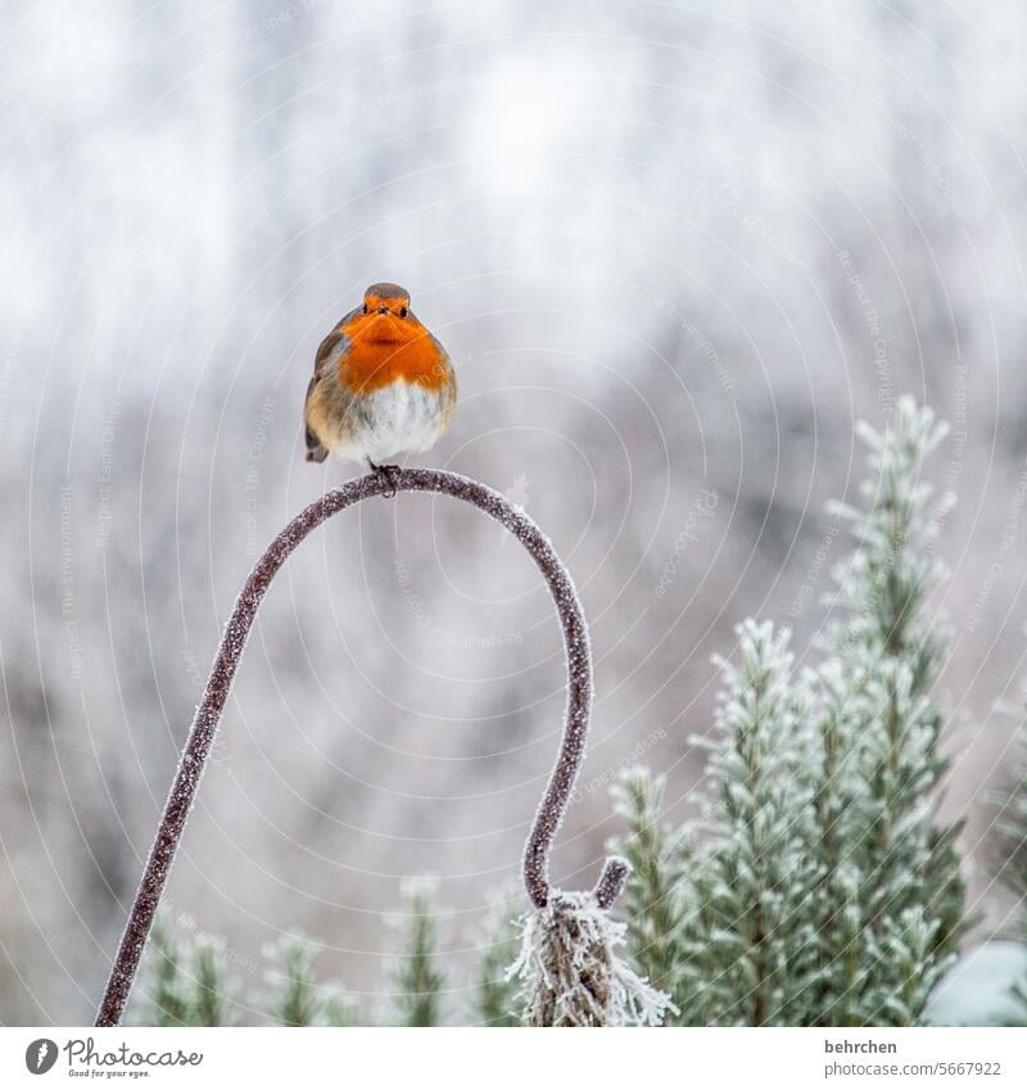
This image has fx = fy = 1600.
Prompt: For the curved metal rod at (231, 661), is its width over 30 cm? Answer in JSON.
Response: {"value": false}

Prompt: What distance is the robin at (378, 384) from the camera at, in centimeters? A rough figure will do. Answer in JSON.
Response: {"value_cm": 90}

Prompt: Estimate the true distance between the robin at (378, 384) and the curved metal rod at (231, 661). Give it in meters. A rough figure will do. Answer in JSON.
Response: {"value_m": 0.21}

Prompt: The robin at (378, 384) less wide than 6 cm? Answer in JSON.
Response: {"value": false}

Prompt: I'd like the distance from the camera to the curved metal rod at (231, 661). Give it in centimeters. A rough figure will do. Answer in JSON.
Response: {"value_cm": 76}

